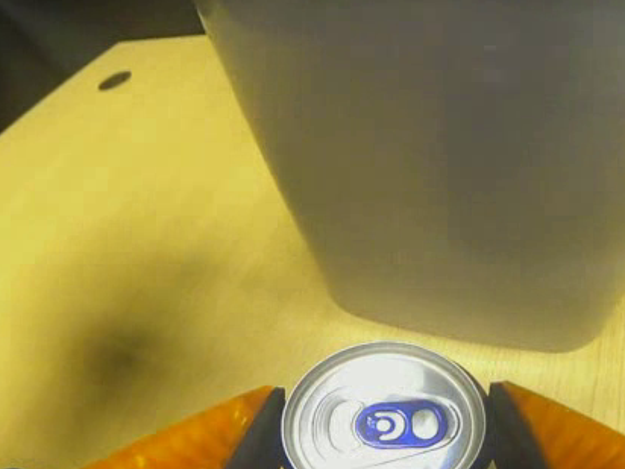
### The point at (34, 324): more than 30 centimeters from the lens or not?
Yes

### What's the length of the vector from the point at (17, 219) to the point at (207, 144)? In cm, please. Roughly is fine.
26

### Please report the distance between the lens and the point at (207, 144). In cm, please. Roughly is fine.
52

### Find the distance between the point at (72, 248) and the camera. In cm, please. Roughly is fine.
44

